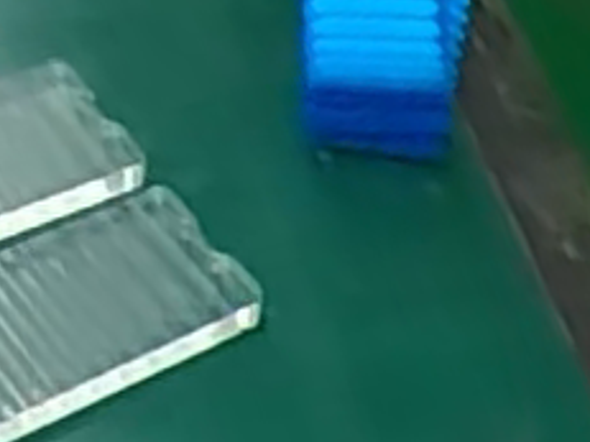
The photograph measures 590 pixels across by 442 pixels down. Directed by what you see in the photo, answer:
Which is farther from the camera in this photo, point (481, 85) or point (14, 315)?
point (481, 85)

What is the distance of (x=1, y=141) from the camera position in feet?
2.063

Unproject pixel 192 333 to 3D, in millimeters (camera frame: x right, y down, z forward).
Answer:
(-34, 38, 572)

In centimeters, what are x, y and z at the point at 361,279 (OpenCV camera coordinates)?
(2.4, 2.1, 61.1)

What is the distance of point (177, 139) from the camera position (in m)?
0.647

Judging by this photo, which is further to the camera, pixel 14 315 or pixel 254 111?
pixel 254 111

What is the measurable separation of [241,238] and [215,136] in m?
0.054

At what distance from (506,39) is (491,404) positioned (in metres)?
0.194

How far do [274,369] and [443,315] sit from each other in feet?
0.208

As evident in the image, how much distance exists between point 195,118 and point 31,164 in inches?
2.94

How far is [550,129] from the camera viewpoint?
26.57 inches

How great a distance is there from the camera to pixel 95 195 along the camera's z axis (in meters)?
0.620

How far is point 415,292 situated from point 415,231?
0.029 m

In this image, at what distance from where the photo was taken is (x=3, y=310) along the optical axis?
0.576 meters

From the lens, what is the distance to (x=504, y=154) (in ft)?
2.225

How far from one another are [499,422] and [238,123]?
161 mm

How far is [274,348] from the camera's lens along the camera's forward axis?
0.590 meters

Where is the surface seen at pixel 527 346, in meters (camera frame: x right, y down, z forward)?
(0.080, 0.043, 0.590)

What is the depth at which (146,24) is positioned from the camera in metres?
0.723

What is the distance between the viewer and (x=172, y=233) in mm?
610
